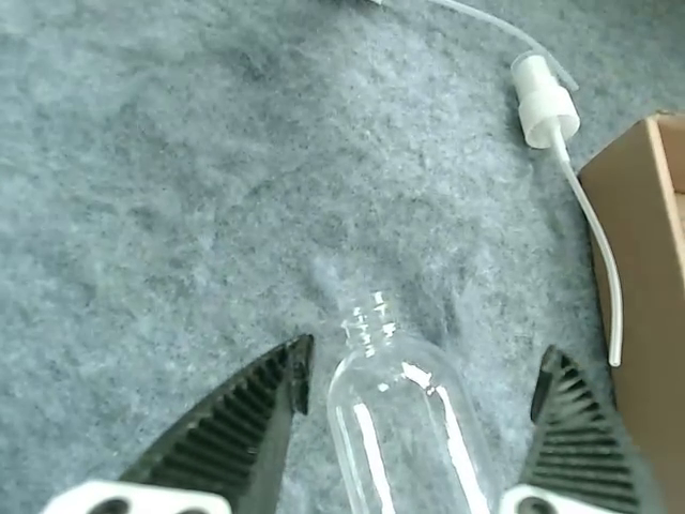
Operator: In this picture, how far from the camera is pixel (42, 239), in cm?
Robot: 15.2
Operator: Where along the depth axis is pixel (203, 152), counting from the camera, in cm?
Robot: 17.6
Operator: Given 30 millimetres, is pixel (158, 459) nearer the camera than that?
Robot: No
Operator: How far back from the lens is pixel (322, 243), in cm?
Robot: 17.7
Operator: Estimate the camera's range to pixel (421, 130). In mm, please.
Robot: 208
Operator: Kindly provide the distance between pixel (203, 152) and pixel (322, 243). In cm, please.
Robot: 5.4
